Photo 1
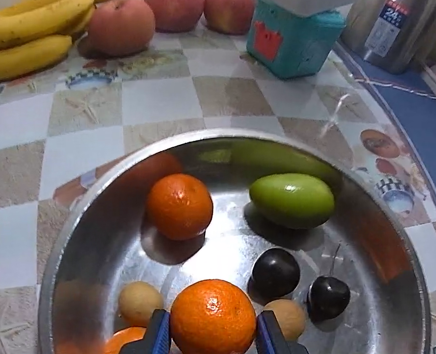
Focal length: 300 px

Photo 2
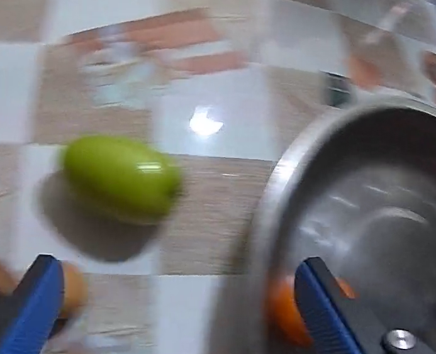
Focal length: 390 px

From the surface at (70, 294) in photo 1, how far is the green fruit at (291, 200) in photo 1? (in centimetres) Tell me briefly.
Close to 14.0 centimetres.
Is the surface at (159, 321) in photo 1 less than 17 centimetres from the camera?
yes
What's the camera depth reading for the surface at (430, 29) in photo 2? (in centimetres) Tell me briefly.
Roughly 31.5 centimetres.
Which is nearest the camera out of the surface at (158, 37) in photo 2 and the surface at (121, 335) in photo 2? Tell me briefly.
I'd say the surface at (121, 335) in photo 2.
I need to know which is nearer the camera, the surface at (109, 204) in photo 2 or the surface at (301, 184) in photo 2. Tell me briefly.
The closer one is the surface at (109, 204) in photo 2.
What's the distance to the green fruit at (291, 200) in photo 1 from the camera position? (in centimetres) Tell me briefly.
18.1 centimetres.
